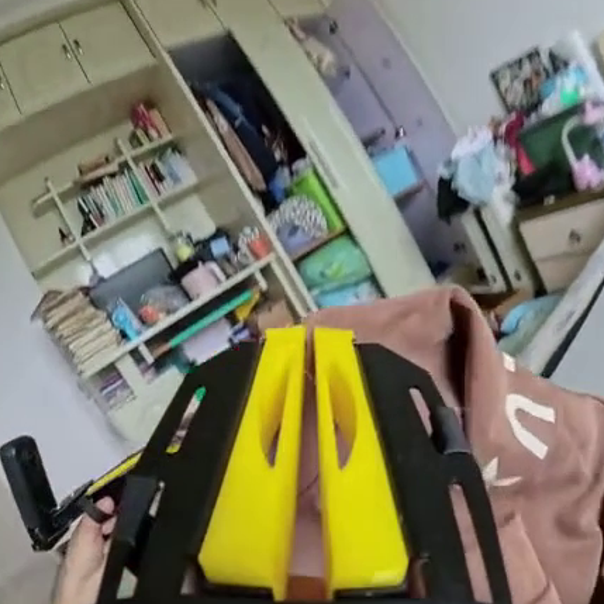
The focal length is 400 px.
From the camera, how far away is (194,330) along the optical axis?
220.6cm

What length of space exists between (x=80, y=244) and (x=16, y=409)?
121.3 centimetres

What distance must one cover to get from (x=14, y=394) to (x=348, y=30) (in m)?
3.577

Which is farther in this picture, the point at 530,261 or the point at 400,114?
the point at 400,114

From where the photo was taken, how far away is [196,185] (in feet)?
8.864

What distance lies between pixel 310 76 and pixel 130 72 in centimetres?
120.7

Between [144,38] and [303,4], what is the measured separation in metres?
1.238

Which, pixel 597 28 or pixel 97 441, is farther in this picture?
pixel 97 441

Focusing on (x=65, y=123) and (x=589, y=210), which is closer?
(x=589, y=210)

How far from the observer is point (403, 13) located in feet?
7.482

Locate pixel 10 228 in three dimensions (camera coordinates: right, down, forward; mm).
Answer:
(-2046, -549, 2339)

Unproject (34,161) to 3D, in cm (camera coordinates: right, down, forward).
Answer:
(-188.3, -102.6, 235.4)

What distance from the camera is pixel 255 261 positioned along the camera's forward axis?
95.24 inches

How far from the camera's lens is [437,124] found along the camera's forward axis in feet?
8.452

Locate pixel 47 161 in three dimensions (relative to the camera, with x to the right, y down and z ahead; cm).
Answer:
(-184.0, -104.9, 245.1)

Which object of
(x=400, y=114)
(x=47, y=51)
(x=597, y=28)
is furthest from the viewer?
(x=400, y=114)

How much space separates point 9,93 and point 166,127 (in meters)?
1.108

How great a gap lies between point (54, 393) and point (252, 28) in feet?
9.321

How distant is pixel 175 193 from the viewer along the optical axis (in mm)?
2636

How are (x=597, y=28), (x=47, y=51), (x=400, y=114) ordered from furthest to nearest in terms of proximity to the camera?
(x=400, y=114), (x=47, y=51), (x=597, y=28)

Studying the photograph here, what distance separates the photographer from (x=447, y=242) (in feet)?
9.952

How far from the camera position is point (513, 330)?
131.6 centimetres

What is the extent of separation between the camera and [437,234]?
3.036 metres
